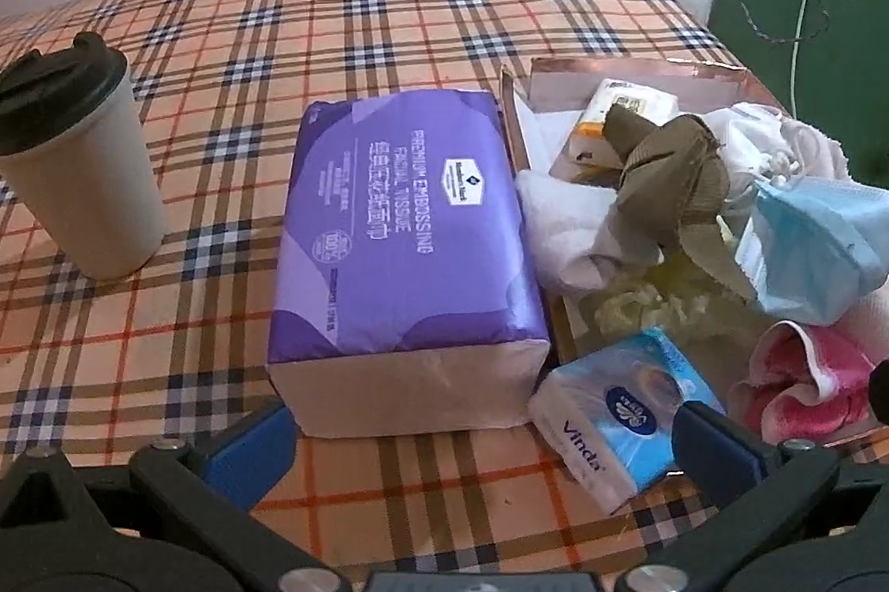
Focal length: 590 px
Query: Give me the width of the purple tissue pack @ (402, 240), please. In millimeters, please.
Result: 90 mm
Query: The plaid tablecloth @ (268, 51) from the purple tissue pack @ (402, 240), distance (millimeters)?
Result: 320 mm
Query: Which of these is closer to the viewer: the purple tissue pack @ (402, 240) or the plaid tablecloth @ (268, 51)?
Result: the purple tissue pack
